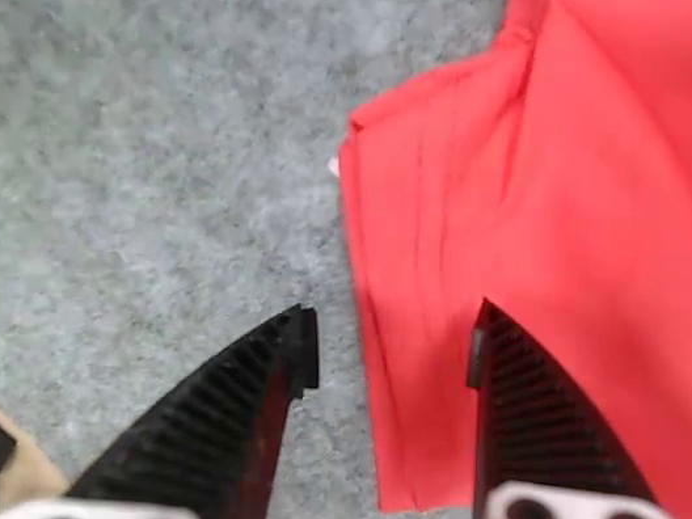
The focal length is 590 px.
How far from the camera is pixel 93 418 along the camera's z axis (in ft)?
0.540

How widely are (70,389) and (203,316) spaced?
0.044 m

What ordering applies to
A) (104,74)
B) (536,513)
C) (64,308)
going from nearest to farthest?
1. (536,513)
2. (104,74)
3. (64,308)

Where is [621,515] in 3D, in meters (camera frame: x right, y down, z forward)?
(0.035, 0.032, 0.076)

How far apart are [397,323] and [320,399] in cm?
3.7

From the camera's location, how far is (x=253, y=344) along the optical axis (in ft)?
0.378

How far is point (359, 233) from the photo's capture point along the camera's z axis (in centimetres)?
12.9

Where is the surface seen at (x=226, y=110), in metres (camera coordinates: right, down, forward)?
(-0.025, -0.031, 0.122)

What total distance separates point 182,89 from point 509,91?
0.212ft

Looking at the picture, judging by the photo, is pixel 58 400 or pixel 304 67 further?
pixel 58 400

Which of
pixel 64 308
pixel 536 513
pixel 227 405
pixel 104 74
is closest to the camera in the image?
pixel 536 513

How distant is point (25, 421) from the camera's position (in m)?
0.166

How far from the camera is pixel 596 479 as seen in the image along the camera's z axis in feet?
0.273

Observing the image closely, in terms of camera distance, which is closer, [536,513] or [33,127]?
[536,513]

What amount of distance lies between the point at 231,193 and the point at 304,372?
4.2cm

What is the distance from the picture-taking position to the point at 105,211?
134 millimetres

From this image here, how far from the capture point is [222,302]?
14.6 centimetres

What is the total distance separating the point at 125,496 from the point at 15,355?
93mm

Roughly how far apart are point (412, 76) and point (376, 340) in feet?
0.203

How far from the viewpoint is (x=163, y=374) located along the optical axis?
0.157m

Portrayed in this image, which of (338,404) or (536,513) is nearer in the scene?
(536,513)

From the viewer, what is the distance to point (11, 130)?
12.6 cm

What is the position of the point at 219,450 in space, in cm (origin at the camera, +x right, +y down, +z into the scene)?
(-1.9, 2.8, 9.1)
